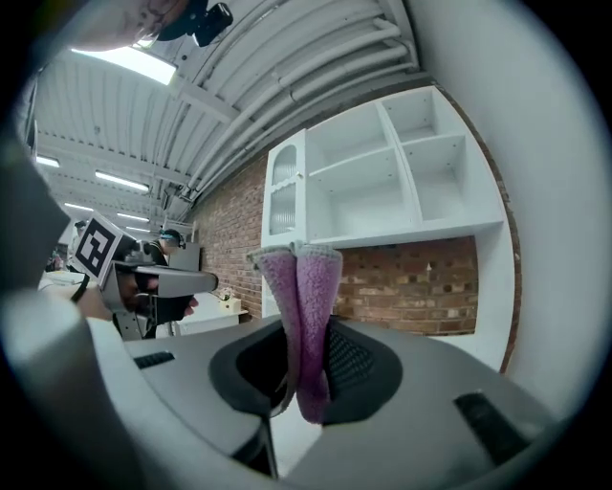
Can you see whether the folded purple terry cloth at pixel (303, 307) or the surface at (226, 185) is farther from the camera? surface at (226, 185)
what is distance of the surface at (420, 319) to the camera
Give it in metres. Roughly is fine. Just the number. 0.56
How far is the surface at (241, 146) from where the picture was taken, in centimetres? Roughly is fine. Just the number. 152
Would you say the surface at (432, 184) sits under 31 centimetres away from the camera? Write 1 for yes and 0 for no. 0
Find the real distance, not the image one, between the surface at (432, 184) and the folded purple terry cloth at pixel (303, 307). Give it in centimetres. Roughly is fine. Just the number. 83
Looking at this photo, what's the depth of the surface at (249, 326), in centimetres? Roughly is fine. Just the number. 7
